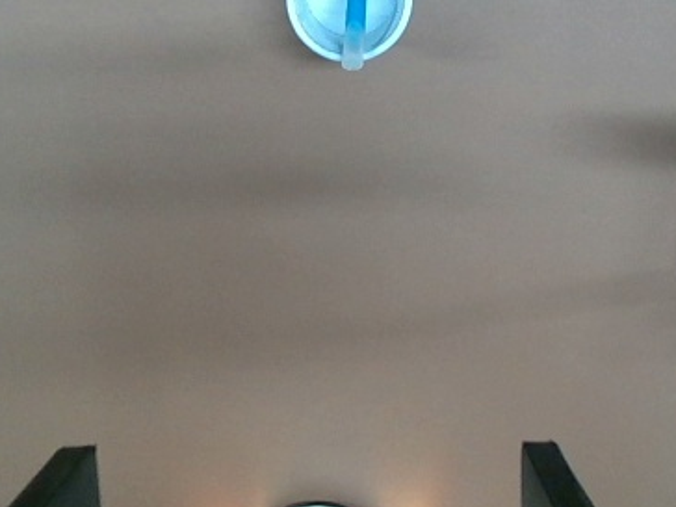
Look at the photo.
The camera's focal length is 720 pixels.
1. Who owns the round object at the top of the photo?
I can't tell who owns it from the photo.
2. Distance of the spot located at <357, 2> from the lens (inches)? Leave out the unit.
21
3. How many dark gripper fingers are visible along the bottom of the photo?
Two
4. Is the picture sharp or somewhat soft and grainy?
Somewhat soft and grainy
